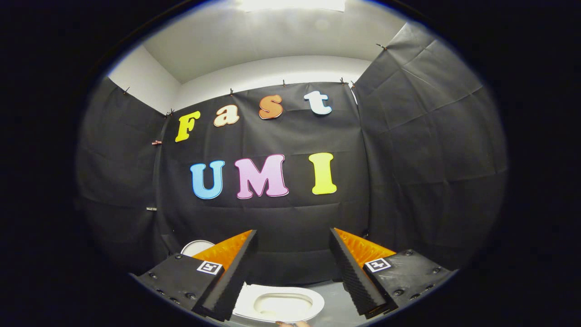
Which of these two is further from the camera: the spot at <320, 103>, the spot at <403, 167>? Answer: That's the spot at <320, 103>.
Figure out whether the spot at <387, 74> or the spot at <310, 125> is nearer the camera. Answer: The spot at <387, 74> is in front.
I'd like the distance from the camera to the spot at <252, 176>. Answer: Roughly 0.945 m.
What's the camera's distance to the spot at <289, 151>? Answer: Close to 0.972 m.
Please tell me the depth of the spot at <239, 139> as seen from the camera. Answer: Roughly 1.043 m.
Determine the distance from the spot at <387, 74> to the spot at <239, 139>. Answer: Somewhere around 1.175 m.
